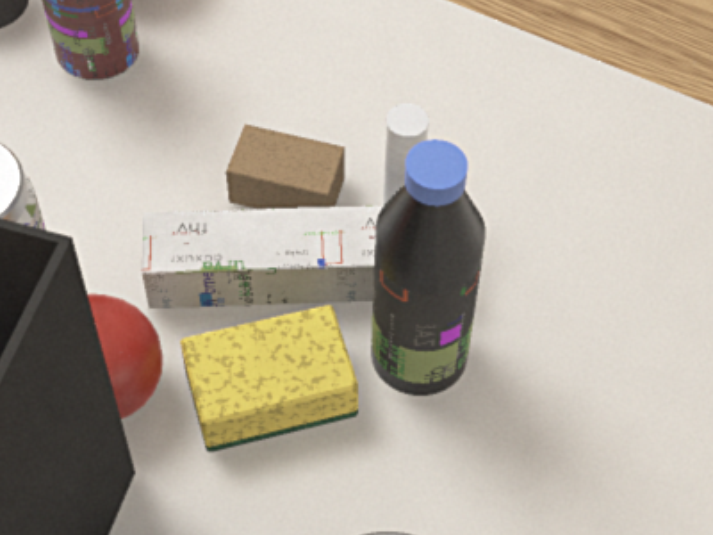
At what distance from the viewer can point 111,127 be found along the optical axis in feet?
3.08

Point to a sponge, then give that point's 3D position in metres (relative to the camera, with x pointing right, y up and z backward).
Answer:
(270, 377), at (-0.047, -0.060, -0.799)

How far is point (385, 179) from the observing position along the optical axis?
0.88m

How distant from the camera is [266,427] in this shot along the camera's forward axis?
80.5cm

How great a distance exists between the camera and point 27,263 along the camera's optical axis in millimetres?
643

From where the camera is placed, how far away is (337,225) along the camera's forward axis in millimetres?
854

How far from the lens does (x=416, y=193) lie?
0.70m

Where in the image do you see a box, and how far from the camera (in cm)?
(259, 255), 84.1 cm
